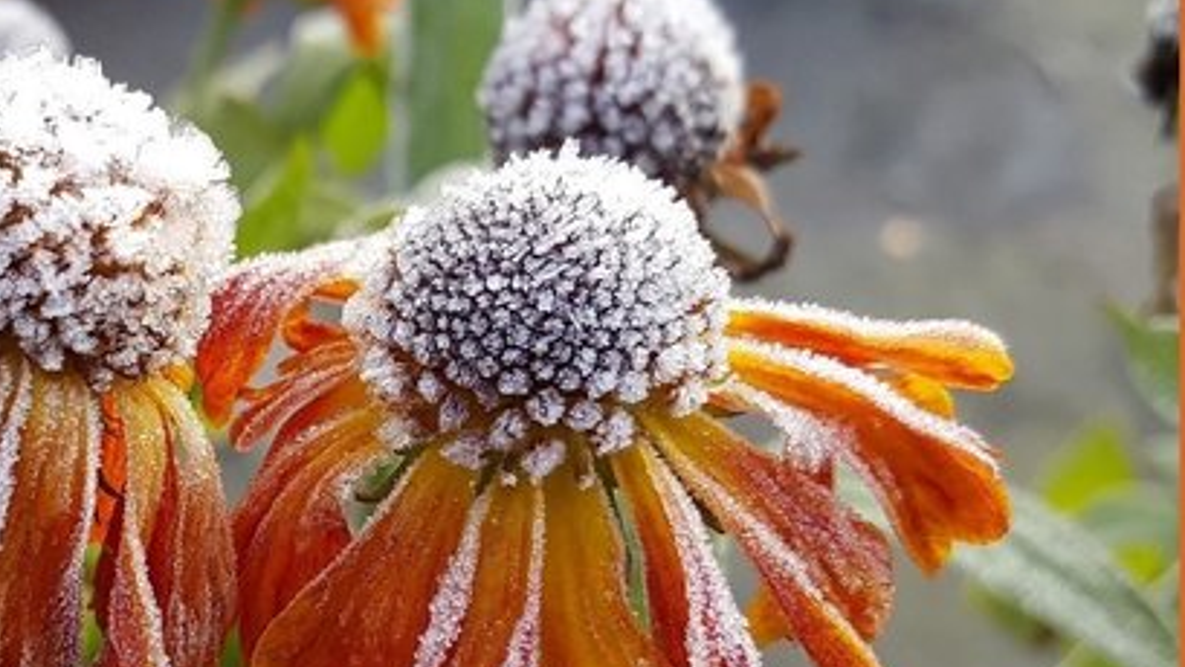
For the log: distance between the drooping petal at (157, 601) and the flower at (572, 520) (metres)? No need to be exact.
0.02 m
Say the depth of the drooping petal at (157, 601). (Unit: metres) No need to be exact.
0.17 m
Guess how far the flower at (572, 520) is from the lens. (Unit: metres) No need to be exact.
0.18 m
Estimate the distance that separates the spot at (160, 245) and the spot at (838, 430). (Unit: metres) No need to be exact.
0.04 m
